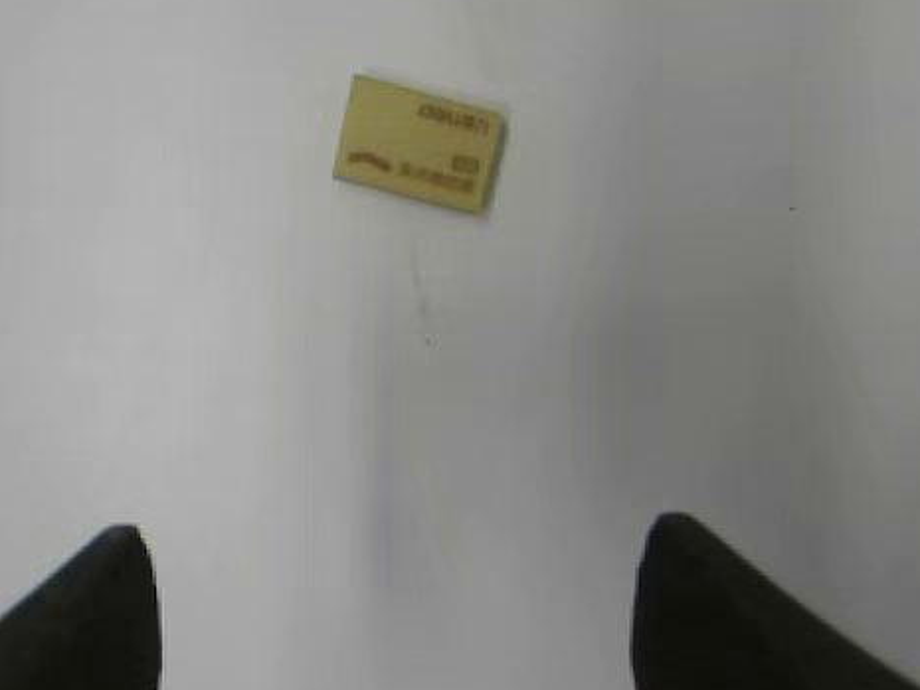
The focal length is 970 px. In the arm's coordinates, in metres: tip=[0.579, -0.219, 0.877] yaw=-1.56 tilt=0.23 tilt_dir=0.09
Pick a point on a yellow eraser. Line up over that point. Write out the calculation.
Yellow eraser: pixel (412, 143)
Spot straight below the gripper: (403, 423)
Gap right in the image ~ 0.002 m
Gap up in the image ~ 0.059 m
Image right, in the arm's axes = (cos(yaw), sin(yaw)) = (cos(-1.56), sin(-1.56)) = (0.011, -1.000)
Image up, in the arm's axes = (-sin(yaw), cos(yaw)) = (1.000, 0.011)
Move = gap right * image right + gap up * image up = 0.002 * (0.011, -1.000) + 0.059 * (1.000, 0.011) = (0.059, -0.001) m
Goal = tip + move = (0.579, -0.219) + (0.059, -0.001) = (0.638, -0.220) m
Length of the move = sqrt(0.059**2 + (-0.001)**2) = 0.059 m
Lined up before the move (within 0.02 m)? 0.059 >= 0.02, so no
